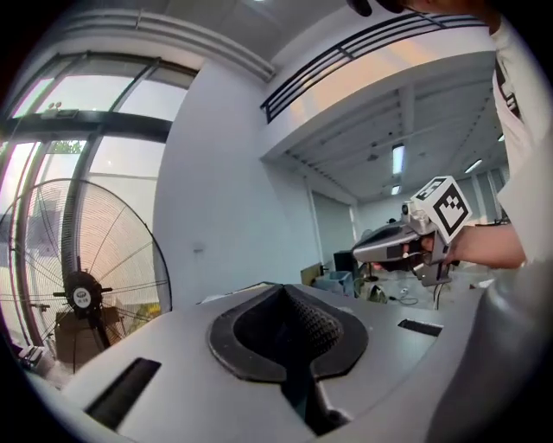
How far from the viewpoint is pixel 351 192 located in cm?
439.1

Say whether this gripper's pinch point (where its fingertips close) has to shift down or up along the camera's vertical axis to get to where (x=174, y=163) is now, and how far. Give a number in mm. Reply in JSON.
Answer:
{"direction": "up", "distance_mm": 590}

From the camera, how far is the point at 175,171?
0.956m

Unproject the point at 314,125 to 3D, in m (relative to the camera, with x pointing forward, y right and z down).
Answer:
(1.239, 0.387, -1.063)

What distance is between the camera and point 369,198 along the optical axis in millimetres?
4666

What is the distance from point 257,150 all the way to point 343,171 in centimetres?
219.8

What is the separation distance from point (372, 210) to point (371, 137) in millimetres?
3772

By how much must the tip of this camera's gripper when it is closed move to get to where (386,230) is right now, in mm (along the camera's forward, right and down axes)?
(101, 200, -36)

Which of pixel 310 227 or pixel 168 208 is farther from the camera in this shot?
pixel 310 227

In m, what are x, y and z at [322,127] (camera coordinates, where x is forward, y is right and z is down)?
(1.548, 0.607, -1.312)

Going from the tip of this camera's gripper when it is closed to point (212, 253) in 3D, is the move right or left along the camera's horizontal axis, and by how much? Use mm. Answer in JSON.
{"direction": "left", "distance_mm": 602}

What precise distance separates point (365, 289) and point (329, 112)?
11.108 feet

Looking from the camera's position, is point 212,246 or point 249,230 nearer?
point 212,246

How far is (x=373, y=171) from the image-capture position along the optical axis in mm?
2815

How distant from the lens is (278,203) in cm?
184.6

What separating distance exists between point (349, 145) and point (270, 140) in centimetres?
138.6

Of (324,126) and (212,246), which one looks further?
(324,126)

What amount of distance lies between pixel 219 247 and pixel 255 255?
404 mm

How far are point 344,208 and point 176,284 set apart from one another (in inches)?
199.10

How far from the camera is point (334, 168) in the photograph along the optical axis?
2704mm

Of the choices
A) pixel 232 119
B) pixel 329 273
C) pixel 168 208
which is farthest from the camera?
pixel 329 273

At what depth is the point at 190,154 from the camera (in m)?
1.069

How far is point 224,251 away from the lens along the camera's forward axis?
1.164 metres

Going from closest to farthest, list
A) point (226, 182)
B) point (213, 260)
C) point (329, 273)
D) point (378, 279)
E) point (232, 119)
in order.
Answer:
point (213, 260) < point (226, 182) < point (232, 119) < point (329, 273) < point (378, 279)

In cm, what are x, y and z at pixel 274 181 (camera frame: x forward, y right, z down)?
(187.4, -7.1, -59.3)

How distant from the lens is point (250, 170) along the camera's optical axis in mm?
1584

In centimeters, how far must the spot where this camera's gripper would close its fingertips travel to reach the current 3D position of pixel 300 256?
192.2
